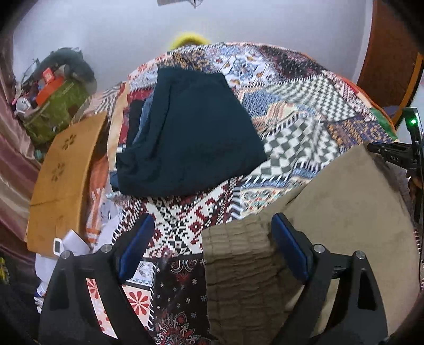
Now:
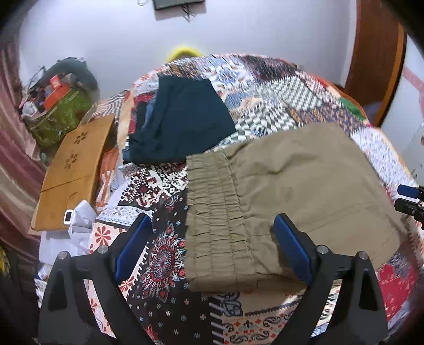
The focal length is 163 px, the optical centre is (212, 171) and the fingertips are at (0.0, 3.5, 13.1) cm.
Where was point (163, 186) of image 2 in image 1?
[165, 230]
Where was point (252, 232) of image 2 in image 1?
out of view
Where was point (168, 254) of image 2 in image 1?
[178, 339]
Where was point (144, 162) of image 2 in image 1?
[137, 194]
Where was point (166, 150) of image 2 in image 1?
[167, 178]
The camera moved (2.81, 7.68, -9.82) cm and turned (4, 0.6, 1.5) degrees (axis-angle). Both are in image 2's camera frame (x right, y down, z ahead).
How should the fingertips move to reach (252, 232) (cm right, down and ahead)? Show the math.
In image 1: out of view, so can't triangulate
Estimated depth ≈ 12.3 cm
Right of the camera ≈ 3.2 cm
Down from the camera ≈ 5.0 cm
Offset = (right, down, depth) − fingertips = (3.2, 5.0, 12.3) − (0.0, 3.5, 13.1) = (3.2, 1.5, -0.8) cm
If I closed now, would that point be between the fingertips? maybe
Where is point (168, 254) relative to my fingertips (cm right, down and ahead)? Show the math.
In image 1: (178, 339)
Lens distortion: too large to triangulate
Estimated depth ≈ 17.5 cm
Right of the camera ≈ -5.5 cm
Down from the camera ≈ 10.2 cm
Offset = (right, down, depth) − fingertips = (-5.5, 10.2, 17.5) − (0.0, 3.5, 13.1) = (-5.5, 6.7, 4.4) cm
If I closed now, would that point be between the fingertips? no
